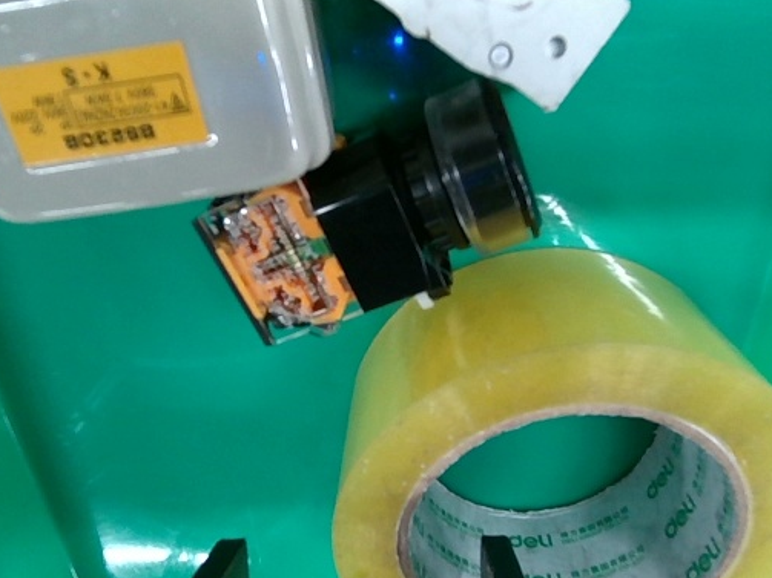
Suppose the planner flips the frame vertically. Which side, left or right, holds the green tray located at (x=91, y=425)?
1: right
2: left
2

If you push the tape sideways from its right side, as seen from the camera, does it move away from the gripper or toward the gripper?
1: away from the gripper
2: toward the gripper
2

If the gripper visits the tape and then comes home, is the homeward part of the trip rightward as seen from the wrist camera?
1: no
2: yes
1

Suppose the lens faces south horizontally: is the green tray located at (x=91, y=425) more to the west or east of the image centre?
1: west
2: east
2

